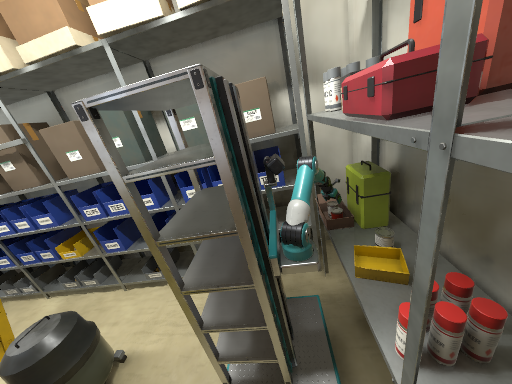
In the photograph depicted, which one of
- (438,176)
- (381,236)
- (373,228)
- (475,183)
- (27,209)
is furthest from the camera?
(27,209)

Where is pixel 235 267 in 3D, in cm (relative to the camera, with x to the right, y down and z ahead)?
(-9.3, 34.1, 85.6)

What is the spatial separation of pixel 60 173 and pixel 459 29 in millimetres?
2797

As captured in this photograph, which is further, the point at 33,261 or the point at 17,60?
the point at 33,261

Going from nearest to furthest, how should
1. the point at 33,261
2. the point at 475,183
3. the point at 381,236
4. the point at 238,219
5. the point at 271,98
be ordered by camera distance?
the point at 238,219
the point at 475,183
the point at 381,236
the point at 271,98
the point at 33,261

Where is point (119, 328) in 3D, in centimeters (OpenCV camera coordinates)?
(-127.1, 127.1, 176.3)

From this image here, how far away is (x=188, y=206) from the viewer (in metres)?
0.956

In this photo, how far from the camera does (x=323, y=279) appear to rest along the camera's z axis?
1.753m

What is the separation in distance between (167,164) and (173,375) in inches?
61.63

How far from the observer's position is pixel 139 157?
1.572 m

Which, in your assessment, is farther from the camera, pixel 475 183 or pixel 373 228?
pixel 373 228

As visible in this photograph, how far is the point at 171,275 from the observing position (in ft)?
2.503

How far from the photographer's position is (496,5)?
0.380 meters

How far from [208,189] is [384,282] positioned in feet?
3.270

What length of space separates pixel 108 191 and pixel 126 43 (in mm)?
1267

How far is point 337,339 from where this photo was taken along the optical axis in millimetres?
1299

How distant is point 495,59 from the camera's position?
0.409m

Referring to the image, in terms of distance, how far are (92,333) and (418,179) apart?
223.0 cm

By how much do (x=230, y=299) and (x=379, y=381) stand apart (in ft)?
3.191

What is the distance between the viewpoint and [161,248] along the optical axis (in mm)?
727

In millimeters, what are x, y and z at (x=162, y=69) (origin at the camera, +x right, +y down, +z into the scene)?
(-823, -1078, 1666)

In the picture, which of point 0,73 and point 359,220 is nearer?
point 359,220

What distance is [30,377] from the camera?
40.64 inches
